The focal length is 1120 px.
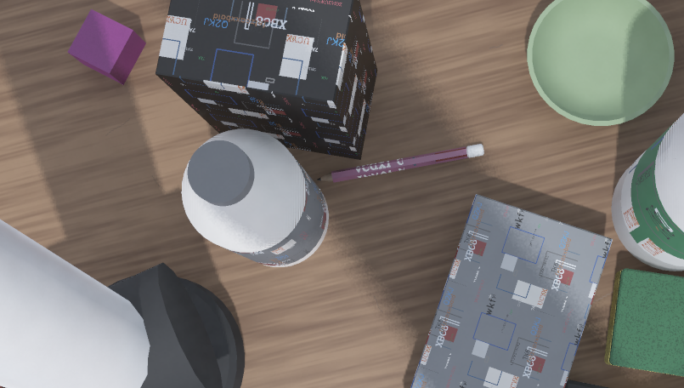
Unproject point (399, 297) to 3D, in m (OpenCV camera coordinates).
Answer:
(0.036, 0.065, 0.710)

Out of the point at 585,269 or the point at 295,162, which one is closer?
the point at 295,162

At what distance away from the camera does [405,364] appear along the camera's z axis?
2.310 ft

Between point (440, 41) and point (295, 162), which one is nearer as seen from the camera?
point (295, 162)

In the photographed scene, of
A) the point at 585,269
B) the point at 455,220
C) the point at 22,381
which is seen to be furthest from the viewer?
the point at 455,220

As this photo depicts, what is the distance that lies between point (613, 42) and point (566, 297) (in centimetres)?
17.1

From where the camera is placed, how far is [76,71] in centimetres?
75.0

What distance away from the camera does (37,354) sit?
471mm

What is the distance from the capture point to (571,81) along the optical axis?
714 mm

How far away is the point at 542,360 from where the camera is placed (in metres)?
0.658

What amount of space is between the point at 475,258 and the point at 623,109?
0.443 feet

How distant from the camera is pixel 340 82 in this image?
56.3 cm

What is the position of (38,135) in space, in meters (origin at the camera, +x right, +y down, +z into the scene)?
(-0.202, -0.039, 0.747)

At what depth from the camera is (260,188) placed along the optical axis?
556mm

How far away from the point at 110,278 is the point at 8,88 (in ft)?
0.484

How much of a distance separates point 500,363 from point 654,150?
164 millimetres

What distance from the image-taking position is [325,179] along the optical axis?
2.360 ft
